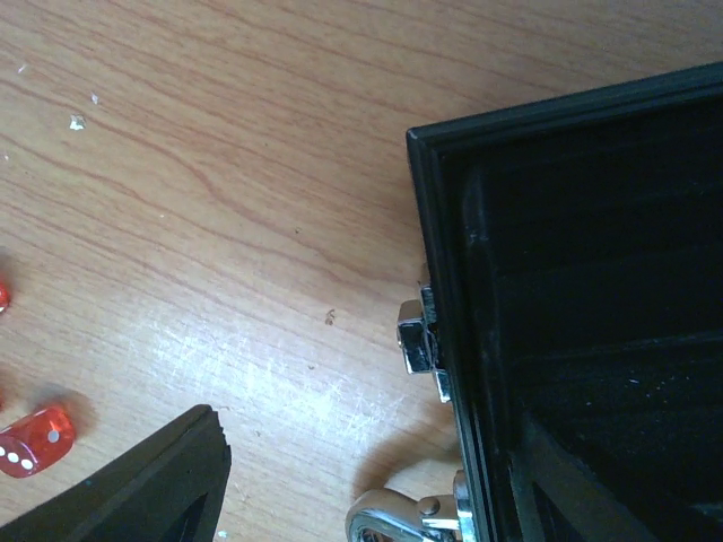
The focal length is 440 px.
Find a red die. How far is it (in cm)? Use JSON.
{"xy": [36, 440], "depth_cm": 13.8}
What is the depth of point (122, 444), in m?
0.15
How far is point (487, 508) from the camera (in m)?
0.10
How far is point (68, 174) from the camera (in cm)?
12.8
